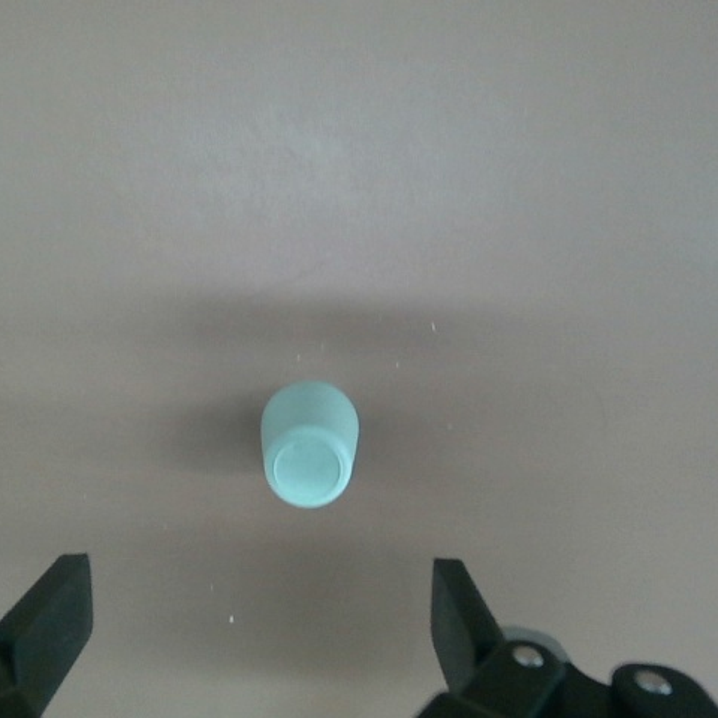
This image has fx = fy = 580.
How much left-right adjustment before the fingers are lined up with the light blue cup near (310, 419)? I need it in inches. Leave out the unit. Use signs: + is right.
0.6
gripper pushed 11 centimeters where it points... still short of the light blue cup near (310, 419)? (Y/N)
Y
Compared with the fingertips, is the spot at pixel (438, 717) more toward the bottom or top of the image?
bottom
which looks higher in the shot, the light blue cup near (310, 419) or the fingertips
the light blue cup near (310, 419)
